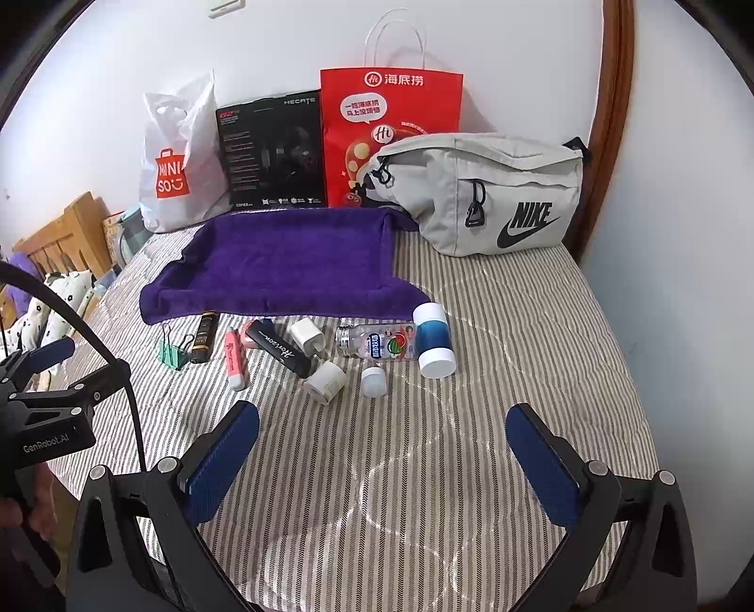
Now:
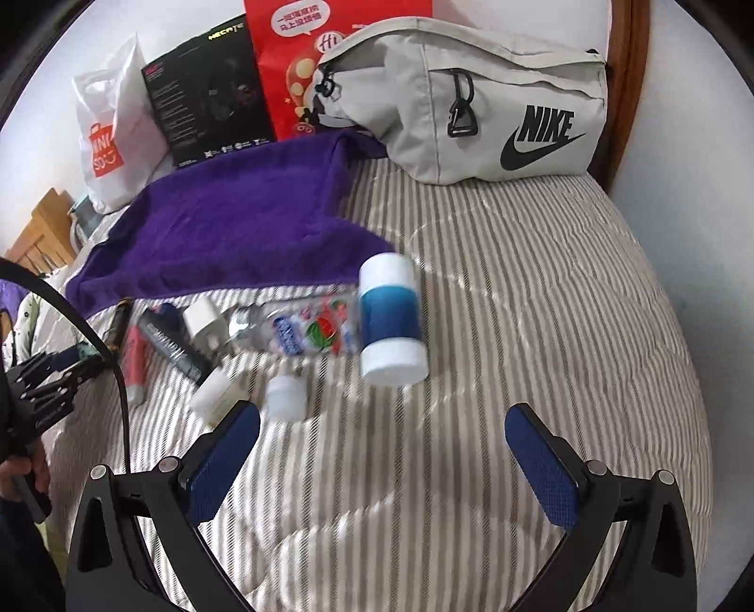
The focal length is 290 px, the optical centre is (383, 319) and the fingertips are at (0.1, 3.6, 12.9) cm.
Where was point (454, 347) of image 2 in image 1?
[467, 357]
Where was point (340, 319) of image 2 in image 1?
[408, 337]
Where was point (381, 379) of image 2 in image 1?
[430, 372]
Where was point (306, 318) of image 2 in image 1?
[389, 335]
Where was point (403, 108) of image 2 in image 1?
[438, 203]
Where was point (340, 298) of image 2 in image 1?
[408, 325]
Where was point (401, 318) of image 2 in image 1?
[442, 337]
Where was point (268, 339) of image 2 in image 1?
[357, 348]
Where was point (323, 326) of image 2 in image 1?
[399, 340]
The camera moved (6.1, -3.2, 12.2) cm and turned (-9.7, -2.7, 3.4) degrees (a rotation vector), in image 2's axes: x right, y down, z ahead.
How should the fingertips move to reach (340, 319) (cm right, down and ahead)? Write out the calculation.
Match in image 1: (408, 337)
Lens distortion: small
With the camera's turn undone = (408, 337) rotated by (9.7, 2.7, -3.4) degrees = (422, 286)
Shift in x = 422 - 340 = 82 px
Pixels from centre = 422 - 383 = 39 px
Depth = (focal length × move right - pixels from centre × move ahead) / shift = (290 × 6.1 - 39 × 12.2) / 82 = (1769 - 475.8) / 82 = 1293.2 / 82 = 15.8 cm
Right of the camera = (x - centre x) × depth / focal length = (340 - 383) × 15.8 / 290 = -2.3 cm
Down from the camera = (y - centre y) × depth / focal length = (319 - 319) × 15.8 / 290 = 0.0 cm
From the fingertips = (right, down, depth) - fingertips = (-2.3, 0.0, 15.8) - (0.1, 3.6, 12.9) = (-2.4, -3.6, 2.9) cm
Is that point where the fingertips would close? no
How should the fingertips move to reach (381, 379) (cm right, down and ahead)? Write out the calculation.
Match in image 1: (430, 372)
Lens distortion: small
With the camera's turn undone = (430, 372) rotated by (9.7, 2.7, -3.4) degrees = (445, 319)
Shift in x = 445 - 381 = 64 px
Pixels from centre = 445 - 383 = 62 px
Depth = (focal length × move right - pixels from centre × move ahead) / shift = (290 × 6.1 - 62 × 12.2) / 64 = (1769 - 756.4) / 64 = 1012.6 / 64 = 15.8 cm
Right of the camera = (x - centre x) × depth / focal length = (381 - 383) × 15.8 / 290 = -0.1 cm
Down from the camera = (y - centre y) × depth / focal length = (379 - 319) × 15.8 / 290 = 3.3 cm
From the fingertips = (right, down, depth) - fingertips = (-0.1, 3.3, 15.8) - (0.1, 3.6, 12.9) = (-0.2, -0.3, 2.9) cm
Is that point where the fingertips would close? no
